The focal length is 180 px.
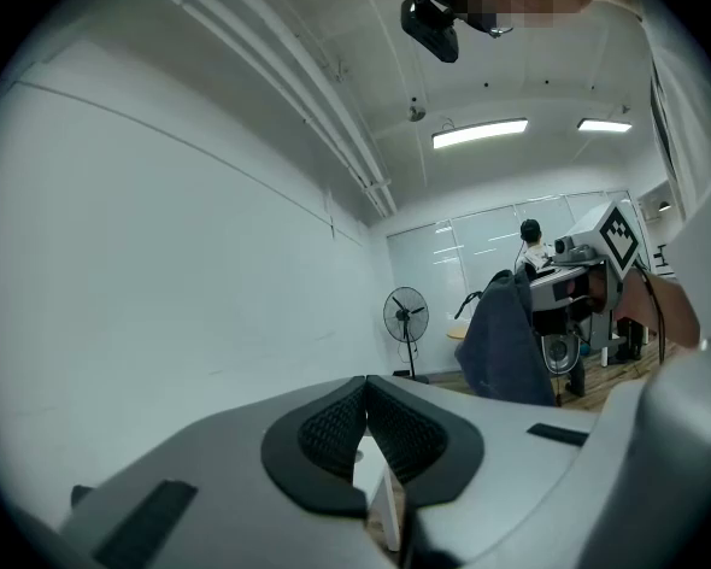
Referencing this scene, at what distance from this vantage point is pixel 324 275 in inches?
62.03

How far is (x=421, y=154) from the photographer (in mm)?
1934

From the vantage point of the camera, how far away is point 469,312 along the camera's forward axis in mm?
2397

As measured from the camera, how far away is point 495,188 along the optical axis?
91.11 inches

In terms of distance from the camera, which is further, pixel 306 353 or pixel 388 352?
pixel 388 352

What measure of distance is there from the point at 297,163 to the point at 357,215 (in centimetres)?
135.6

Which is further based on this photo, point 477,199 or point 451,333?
point 477,199

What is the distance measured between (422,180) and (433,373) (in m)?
3.181

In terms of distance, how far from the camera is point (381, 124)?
1.968 meters

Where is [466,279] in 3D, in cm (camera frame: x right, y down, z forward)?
(166.1, -8.9, 245.3)

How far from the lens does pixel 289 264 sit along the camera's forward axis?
1.200 metres

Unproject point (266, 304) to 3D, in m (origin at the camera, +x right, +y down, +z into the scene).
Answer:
(-0.497, 0.110, 0.961)

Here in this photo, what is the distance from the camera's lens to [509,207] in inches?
88.05

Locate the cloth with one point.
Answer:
(509, 347)

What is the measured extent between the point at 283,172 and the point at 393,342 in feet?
8.411

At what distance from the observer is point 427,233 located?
8.948ft

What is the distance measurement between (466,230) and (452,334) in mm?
1628
